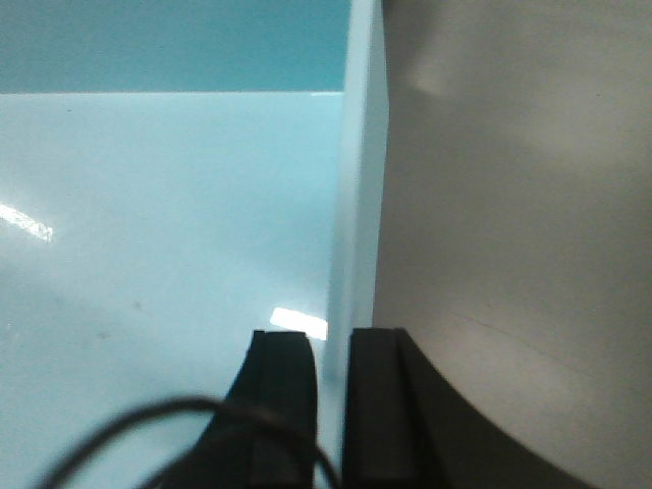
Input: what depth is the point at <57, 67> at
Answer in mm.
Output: 223 mm
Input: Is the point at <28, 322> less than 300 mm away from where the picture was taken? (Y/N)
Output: Y
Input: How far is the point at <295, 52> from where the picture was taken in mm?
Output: 210 mm
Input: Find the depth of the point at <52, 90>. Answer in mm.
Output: 233 mm
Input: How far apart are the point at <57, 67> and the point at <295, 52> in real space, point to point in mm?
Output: 105 mm
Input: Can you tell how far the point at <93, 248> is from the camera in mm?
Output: 225 mm
